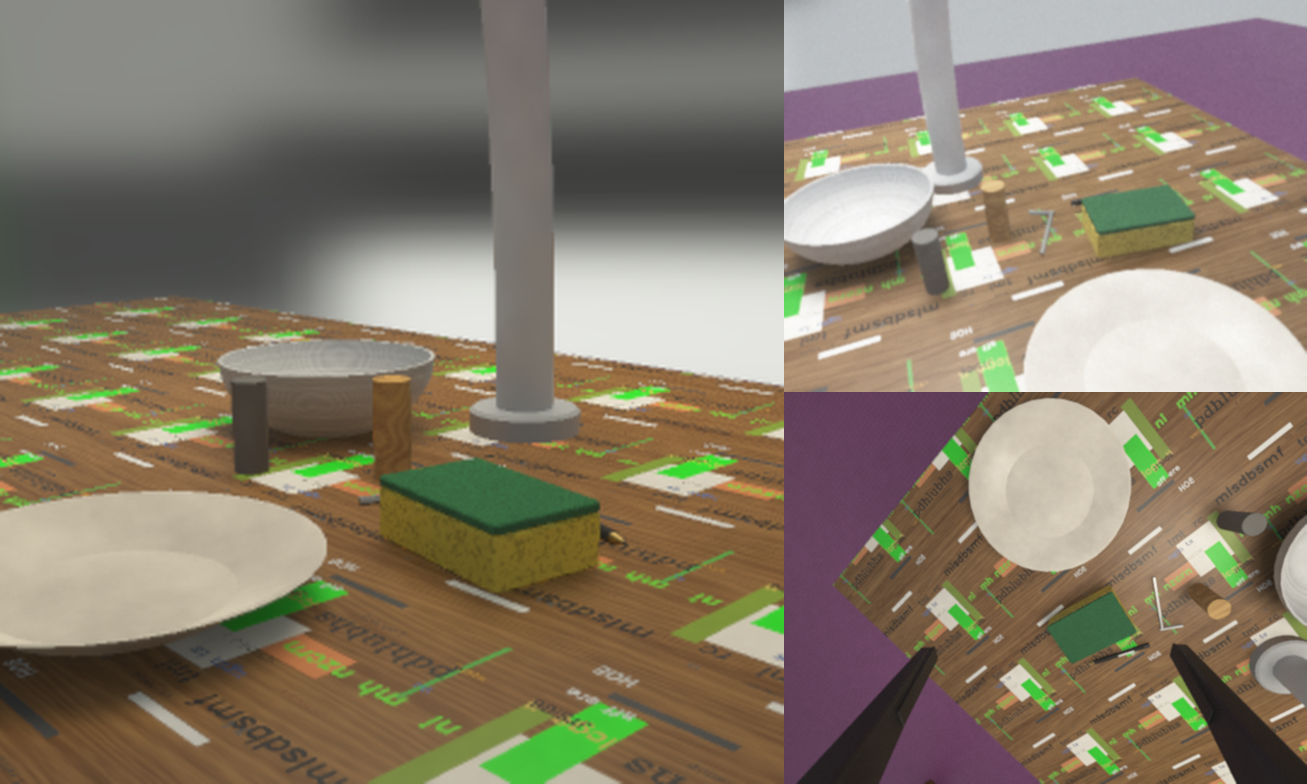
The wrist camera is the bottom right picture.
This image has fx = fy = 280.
Q1. Where does the cylinder seen at (1209, 602) sit laterally compared with the fingertips? [centimetres] Use signs: + is left.
A1. -19.8

Q2. How far left or right of the fingertips is the sponge? [centimetres] Use signs: + is left.
A2. -6.2

Q3. Report the depth value at the cylinder seen at (1209, 602). [centimetres]
A3. 34.9

Q4. Would the sponge remain out ahead of the end effector after it moves 20 cm forward? Reply YES or NO.
A4. YES

